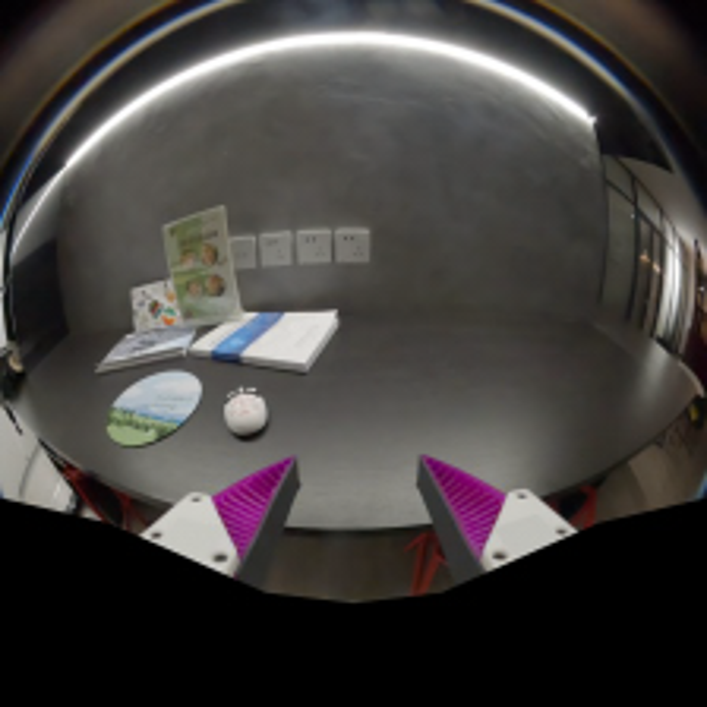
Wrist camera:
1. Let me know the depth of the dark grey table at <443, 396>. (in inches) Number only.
17.1
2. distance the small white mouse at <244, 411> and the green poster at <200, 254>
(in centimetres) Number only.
49.6
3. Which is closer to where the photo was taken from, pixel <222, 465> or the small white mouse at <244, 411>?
pixel <222, 465>
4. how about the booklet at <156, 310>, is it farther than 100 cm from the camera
no
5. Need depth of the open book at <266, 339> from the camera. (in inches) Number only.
22.7
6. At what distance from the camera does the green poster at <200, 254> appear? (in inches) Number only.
24.0
